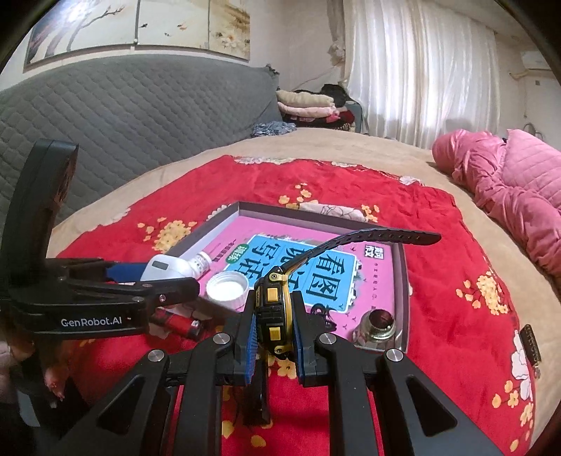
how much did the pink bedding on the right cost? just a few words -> can't tell from the photo
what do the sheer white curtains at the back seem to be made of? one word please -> fabric
What is the true 3D distance from the spot at [226, 289] to the grey quilted headboard at [133, 112] (cm)? Reply in plain English. -> It's about 81.7 centimetres.
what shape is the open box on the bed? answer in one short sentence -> it's rectangular.
distance from the spot at [179, 323] to point [284, 326] (cm)? Reply in plain English. -> Close to 18.2 centimetres.
So how far away from us is point [218, 319] in this picture (cm)? Reply in plain English. -> Close to 22.3 centimetres.
What's the camera's distance to point [227, 283] (cm)? Reply in plain English. -> 25.6 centimetres or so.
